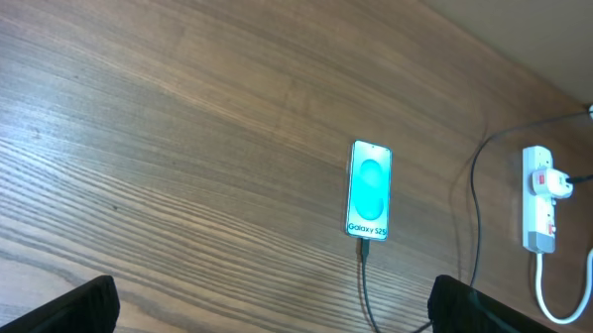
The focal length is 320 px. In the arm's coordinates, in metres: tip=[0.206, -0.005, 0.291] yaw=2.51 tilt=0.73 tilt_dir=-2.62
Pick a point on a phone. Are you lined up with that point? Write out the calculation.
Phone: pixel (371, 157)
Going straight down, the gripper lands at: (184, 255)
Gap right in the image ≈ 0.268 m
Gap up in the image ≈ 0.147 m
Image right, in the arm's axes = (cos(yaw), sin(yaw)) = (cos(2.51), sin(2.51)) = (-0.807, 0.590)
Image up, in the arm's axes = (-sin(yaw), cos(yaw)) = (-0.590, -0.807)
Move = gap right × image right + gap up × image up = 0.268 × (-0.807, 0.590) + 0.147 × (-0.590, -0.807) = (-0.303, 0.039) m
New position = tip + move = (0.206, -0.005) + (-0.303, 0.039) = (-0.097, 0.034) m
Length of the move = √((-0.303)² + 0.039²) = 0.305 m
Lined up (within 0.02 m)? 0.305 ≥ 0.02, so no
